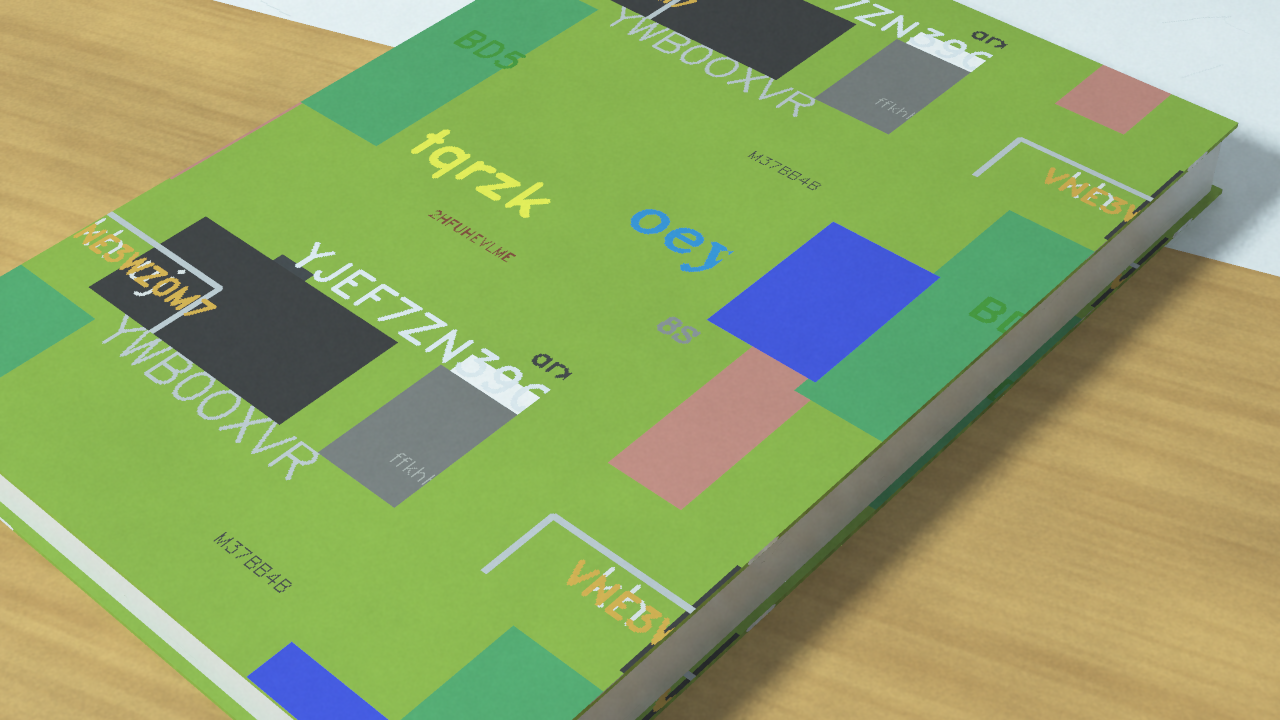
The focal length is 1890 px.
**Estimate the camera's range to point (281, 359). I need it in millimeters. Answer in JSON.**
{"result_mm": 310}

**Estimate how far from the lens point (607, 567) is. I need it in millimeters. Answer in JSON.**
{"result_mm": 276}

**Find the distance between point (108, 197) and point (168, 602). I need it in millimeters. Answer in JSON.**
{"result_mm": 123}

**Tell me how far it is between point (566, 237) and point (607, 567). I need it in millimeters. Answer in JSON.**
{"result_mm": 76}

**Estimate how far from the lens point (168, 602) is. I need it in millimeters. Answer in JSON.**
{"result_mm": 273}

